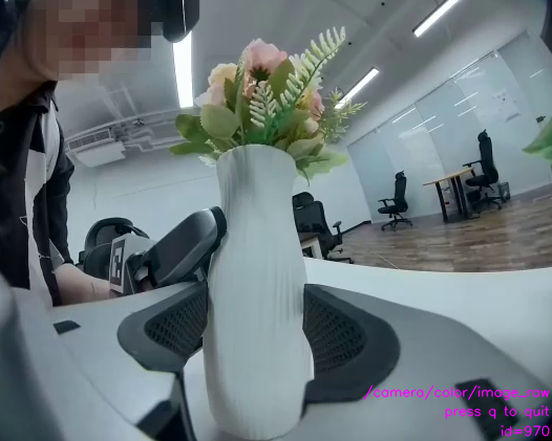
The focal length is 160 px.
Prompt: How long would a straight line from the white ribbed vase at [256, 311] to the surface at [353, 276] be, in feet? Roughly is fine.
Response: 1 foot.

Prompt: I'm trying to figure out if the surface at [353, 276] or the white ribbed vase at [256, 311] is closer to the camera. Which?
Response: The white ribbed vase at [256, 311].

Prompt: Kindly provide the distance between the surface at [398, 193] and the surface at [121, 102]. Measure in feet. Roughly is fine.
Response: 15 feet.

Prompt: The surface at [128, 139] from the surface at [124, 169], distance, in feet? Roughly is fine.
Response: 2 feet.

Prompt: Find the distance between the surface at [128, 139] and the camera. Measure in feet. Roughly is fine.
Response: 6 feet.

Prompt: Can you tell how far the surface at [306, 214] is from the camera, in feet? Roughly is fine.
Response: 6 feet.

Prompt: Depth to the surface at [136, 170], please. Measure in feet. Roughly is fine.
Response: 7 feet.

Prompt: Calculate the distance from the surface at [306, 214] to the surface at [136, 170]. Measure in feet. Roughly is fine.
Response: 10 feet.

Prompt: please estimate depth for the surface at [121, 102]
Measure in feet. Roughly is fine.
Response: 4 feet.

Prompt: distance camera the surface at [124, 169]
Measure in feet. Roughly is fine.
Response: 7 feet.

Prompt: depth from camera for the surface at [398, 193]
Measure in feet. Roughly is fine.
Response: 8 feet.

